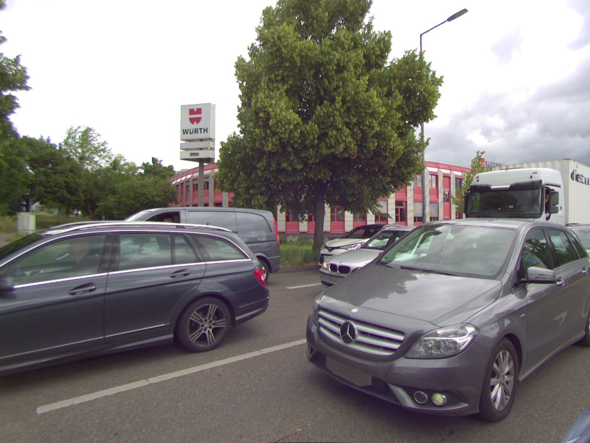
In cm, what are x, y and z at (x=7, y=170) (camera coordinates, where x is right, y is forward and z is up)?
(-2579, 3406, 444)

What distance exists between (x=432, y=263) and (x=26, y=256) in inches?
179

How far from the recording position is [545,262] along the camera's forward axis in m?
3.70

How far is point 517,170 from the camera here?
11.2 m

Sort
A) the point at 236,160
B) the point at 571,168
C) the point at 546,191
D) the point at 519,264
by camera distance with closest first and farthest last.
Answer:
the point at 519,264 → the point at 546,191 → the point at 571,168 → the point at 236,160

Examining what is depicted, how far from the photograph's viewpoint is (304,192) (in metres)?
18.7

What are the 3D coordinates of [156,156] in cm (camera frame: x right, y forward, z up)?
(-2370, 6392, 1073)

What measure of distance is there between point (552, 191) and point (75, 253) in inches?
468

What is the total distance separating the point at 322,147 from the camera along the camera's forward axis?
39.7 feet

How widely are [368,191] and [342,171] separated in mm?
1850

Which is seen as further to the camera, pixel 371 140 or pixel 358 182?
pixel 358 182

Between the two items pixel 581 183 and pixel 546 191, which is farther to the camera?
pixel 581 183

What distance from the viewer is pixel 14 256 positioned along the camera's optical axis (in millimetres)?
3328

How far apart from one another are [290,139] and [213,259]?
26.6 feet

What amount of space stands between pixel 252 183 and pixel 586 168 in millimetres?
12122

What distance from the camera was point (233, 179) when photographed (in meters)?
14.4

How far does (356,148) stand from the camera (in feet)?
39.6

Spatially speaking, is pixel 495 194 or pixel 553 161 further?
pixel 495 194

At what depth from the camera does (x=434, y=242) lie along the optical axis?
4.96 m

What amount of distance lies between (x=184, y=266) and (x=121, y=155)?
64.4m

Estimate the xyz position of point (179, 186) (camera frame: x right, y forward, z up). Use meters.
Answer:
(-14.04, 45.34, 4.04)

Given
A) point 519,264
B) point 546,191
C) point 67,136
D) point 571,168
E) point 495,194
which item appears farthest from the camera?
point 67,136

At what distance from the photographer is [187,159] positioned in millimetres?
23286
